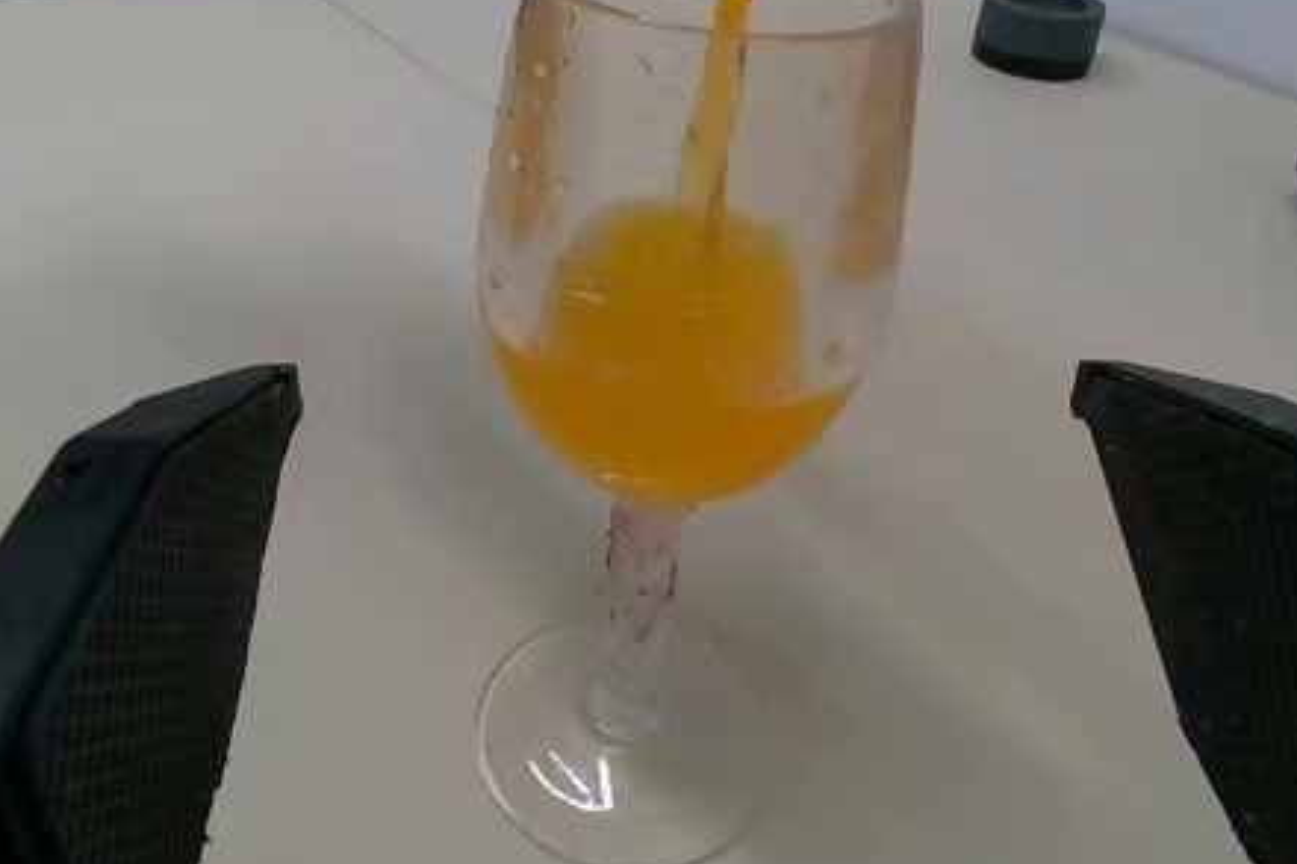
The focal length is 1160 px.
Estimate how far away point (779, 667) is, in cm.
27.8
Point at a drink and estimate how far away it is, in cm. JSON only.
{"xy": [655, 375], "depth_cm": 18.5}
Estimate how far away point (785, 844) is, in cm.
24.0
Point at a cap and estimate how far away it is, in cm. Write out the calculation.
Position in the image: (1036, 30)
Edges: (981, 19), (1096, 42)
Span in pixels = sqrt((1096 - 981)**2 + (42 - 19)**2) = 117 px
Physical span ~ 6.0 cm
Distance = focal length * physical span / span in pixels = 1160 * 6.0 / 117 = 59.5 cm
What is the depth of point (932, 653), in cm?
28.4
